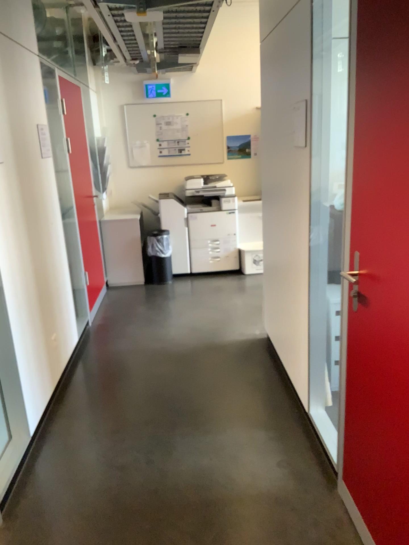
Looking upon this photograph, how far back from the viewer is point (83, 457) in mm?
2359

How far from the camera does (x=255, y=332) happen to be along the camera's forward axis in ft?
12.4

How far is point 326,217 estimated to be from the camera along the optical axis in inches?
86.9

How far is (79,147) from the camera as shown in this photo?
4.18 m

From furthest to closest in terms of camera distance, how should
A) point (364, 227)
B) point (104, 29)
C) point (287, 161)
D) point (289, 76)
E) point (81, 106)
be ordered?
point (81, 106), point (104, 29), point (287, 161), point (289, 76), point (364, 227)

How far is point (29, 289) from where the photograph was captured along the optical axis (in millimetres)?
2520

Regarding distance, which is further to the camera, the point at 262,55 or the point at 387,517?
the point at 262,55

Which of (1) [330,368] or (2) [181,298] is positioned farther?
(2) [181,298]

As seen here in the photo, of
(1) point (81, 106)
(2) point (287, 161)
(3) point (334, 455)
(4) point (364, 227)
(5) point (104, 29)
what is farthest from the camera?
(1) point (81, 106)

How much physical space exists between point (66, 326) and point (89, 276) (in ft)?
3.47

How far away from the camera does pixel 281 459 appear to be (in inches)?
88.9

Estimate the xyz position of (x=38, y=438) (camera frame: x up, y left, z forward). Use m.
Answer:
(-0.95, 0.91, 2.53)

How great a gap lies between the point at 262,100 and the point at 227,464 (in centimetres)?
201

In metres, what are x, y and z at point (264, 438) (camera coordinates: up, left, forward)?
(-0.91, -0.32, 2.43)

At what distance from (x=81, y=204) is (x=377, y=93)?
3192mm

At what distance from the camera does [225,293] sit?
15.4 ft

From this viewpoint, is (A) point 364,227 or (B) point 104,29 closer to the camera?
(A) point 364,227

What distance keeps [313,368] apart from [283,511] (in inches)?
28.1

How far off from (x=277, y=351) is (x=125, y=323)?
1.48m

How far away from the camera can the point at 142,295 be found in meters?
4.77

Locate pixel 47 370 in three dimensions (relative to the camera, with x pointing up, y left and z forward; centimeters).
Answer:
(-63, 94, 276)

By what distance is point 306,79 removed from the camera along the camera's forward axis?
2.20m

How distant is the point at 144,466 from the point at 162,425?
334 millimetres
